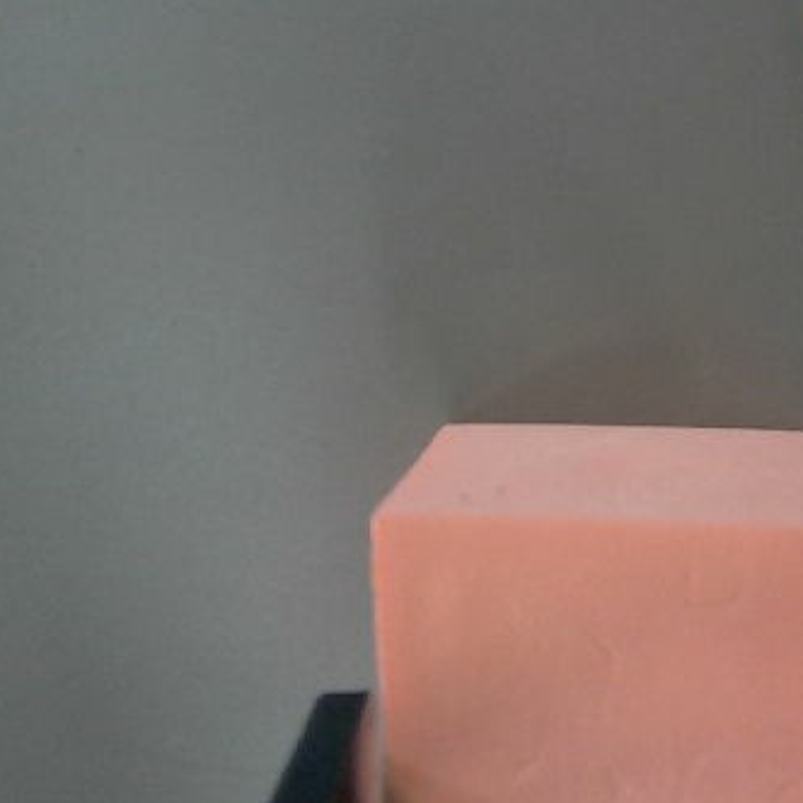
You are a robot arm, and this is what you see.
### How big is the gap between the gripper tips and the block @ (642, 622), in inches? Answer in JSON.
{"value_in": 1.7}

